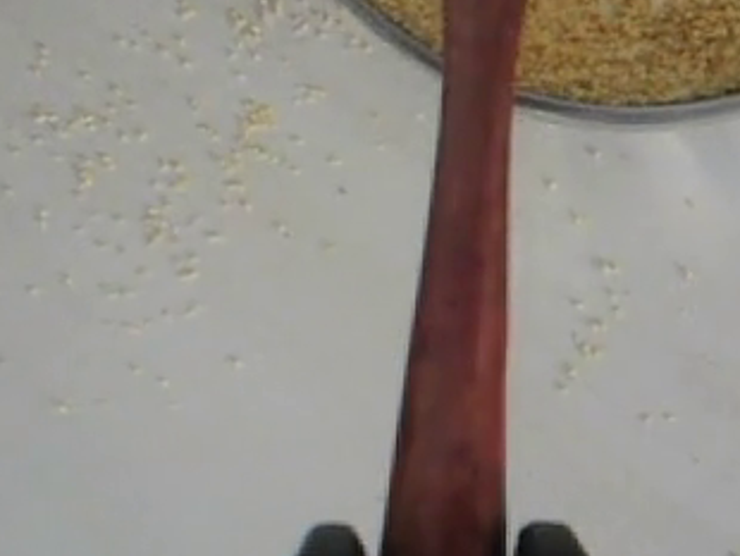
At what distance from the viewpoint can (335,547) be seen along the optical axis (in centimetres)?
11.0

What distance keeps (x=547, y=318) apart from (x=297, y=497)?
0.224 ft

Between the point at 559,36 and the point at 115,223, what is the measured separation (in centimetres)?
11.5

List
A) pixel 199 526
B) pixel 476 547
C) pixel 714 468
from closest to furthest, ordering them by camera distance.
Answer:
pixel 476 547 < pixel 714 468 < pixel 199 526

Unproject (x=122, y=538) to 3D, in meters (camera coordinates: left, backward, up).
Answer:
(0.056, -0.269, -0.059)

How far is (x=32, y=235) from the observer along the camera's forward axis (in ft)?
0.90

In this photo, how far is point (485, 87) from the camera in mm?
123

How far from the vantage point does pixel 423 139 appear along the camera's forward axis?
25.8cm

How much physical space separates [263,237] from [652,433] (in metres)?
0.10

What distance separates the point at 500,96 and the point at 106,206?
0.17 meters

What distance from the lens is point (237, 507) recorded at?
10.41 inches

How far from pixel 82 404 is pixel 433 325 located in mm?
177

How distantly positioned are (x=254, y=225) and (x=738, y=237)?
0.347 ft

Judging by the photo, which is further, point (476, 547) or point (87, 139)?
point (87, 139)

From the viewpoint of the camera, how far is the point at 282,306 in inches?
10.37

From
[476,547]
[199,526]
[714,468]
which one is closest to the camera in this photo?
[476,547]

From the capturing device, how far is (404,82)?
0.851ft

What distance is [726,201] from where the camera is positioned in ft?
0.81

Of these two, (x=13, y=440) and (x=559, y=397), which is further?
(x=13, y=440)

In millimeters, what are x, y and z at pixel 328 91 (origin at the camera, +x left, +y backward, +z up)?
(9, -262, 41)

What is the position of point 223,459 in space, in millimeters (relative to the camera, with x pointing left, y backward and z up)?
(33, -265, -41)

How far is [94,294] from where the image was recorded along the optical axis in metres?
0.27
